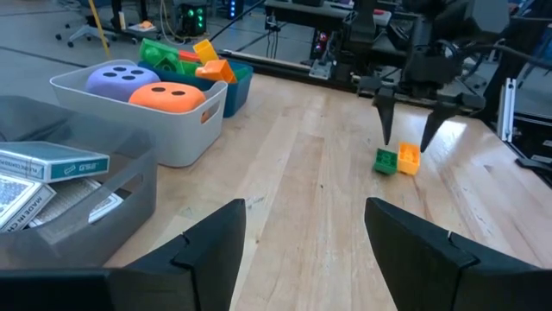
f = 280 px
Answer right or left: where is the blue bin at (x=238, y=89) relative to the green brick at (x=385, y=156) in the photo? left
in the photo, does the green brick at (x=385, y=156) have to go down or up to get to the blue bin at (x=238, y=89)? up
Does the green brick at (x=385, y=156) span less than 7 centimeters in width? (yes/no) yes
